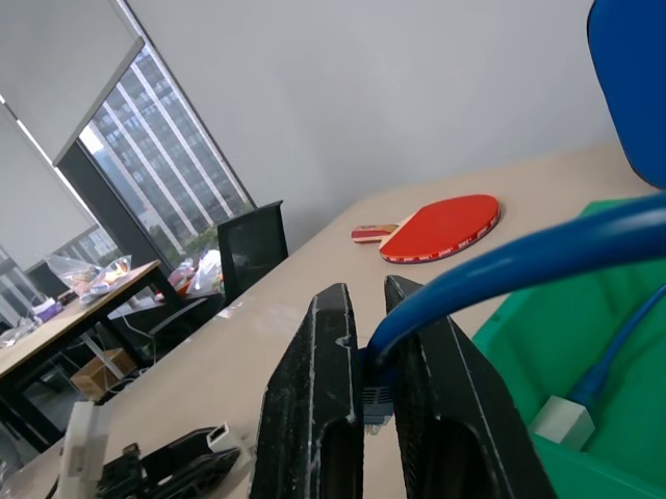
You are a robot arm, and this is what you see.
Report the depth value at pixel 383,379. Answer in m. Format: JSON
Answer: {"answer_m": 0.077}
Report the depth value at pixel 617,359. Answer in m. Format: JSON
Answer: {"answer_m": 0.228}
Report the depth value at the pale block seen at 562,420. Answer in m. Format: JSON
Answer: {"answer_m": 0.197}
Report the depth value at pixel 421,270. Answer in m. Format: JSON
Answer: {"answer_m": 0.469}
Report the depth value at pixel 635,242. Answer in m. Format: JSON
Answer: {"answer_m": 0.039}
